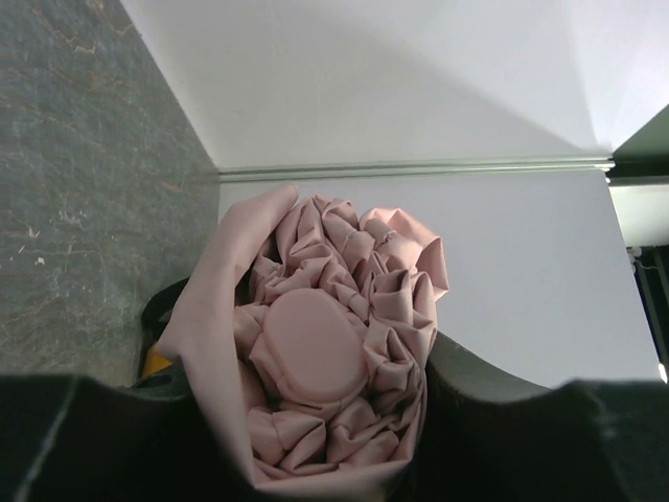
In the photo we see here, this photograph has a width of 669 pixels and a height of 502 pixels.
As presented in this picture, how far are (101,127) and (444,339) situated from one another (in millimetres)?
481

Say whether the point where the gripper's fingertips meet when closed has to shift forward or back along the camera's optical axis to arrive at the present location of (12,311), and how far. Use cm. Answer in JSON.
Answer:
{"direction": "forward", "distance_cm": 16.6}

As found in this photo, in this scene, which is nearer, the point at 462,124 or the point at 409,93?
the point at 409,93

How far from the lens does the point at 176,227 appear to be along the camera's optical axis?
2.148 ft

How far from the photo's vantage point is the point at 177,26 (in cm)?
57.4

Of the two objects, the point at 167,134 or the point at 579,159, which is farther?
the point at 579,159

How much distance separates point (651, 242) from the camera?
199.1 centimetres

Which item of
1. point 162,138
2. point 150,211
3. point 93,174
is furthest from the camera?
point 162,138

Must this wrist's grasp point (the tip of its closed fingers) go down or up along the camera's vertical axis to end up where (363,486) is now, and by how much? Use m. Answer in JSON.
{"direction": "down", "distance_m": 0.024}

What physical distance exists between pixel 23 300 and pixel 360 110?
0.627 meters

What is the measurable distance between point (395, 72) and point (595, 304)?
652mm

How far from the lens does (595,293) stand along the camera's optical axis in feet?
2.927

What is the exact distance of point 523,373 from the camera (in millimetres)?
843

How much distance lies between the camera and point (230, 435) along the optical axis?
2.88 inches

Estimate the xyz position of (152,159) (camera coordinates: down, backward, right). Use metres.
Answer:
(-0.131, -0.575, -0.266)

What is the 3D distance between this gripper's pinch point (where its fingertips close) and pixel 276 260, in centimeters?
4.7

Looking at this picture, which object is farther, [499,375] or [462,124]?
[462,124]

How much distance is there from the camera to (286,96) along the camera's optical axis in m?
0.738

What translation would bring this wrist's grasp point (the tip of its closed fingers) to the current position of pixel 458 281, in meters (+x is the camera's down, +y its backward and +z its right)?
(0.046, -0.753, 0.261)

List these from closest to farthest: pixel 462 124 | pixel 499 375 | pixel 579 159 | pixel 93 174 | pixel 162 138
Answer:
pixel 499 375
pixel 93 174
pixel 162 138
pixel 462 124
pixel 579 159

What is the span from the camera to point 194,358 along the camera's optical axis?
0.079m

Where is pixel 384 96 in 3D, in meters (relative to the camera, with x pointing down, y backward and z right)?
(-0.286, -0.753, 0.080)

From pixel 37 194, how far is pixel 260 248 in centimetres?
34.4

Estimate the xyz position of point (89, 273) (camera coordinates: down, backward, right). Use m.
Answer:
(0.022, -0.417, -0.258)

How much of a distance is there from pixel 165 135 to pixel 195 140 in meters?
0.144

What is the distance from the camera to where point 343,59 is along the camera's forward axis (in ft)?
2.173

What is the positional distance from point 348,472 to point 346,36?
2.153 ft
